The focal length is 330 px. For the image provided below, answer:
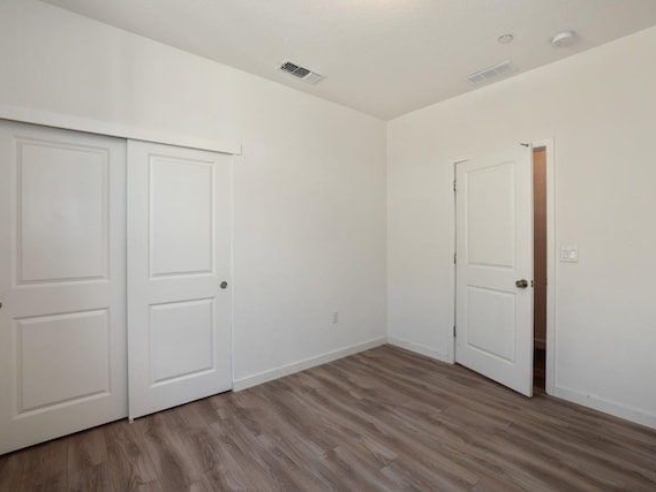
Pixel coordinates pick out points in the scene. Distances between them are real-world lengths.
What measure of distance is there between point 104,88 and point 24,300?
154 centimetres

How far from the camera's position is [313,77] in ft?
10.2

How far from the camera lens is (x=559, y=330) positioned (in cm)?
280

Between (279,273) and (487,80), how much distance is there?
8.93 feet

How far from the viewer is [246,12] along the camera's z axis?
7.26 feet

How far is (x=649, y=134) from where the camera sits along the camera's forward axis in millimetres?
2363

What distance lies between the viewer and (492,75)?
301 cm

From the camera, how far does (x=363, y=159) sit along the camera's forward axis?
13.1ft

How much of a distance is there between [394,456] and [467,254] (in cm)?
212

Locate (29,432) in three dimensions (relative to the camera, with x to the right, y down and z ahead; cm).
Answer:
(-194, 121, 213)

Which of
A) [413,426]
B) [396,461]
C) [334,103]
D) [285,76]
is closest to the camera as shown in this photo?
[396,461]

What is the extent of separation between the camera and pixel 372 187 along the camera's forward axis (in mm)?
4100

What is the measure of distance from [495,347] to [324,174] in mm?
2448

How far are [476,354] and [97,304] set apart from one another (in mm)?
3372

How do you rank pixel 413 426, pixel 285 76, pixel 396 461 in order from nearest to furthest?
pixel 396 461 < pixel 413 426 < pixel 285 76

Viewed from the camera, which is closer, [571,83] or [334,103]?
[571,83]

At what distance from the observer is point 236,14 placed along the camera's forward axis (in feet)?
7.34

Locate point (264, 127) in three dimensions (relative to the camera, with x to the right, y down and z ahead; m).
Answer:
(-0.61, -1.14, 3.14)

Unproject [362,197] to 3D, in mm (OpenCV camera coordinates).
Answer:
(420, -591, 3987)

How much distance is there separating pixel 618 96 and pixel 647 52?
0.30 m

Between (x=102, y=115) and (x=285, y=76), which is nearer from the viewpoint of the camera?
(x=102, y=115)

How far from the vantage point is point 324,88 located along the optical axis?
3.32 m

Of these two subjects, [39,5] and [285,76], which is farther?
[285,76]
